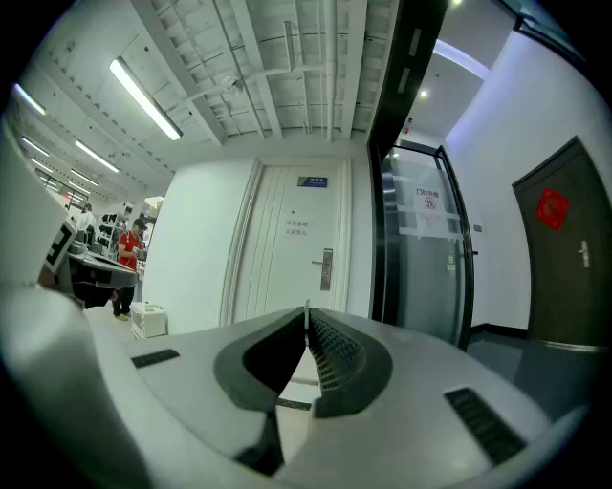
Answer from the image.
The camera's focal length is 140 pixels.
Operator: For this image, determine the depth of point 339,325.
(A) 1.4 inches (B) 0.7 inches (C) 3.0 inches (D) 6.4 inches
Robot: (C) 3.0 inches
Operator: Tell me the distance from the viewpoint to point 307,327.
(A) 2.5 inches (B) 9.3 inches (C) 3.8 inches (D) 6.0 inches
Robot: (C) 3.8 inches
Operator: Along the viewing direction, how far away is point 361,259?
(A) 29.9 inches (B) 45.0 inches
Robot: (B) 45.0 inches
Operator: Out of point 309,174 and point 328,269, which is closer in?
(A) point 328,269 (B) point 309,174
Robot: (A) point 328,269
Operator: Report the depth value at point 430,285.
(A) 34.8 inches (B) 61.4 inches
Robot: (A) 34.8 inches
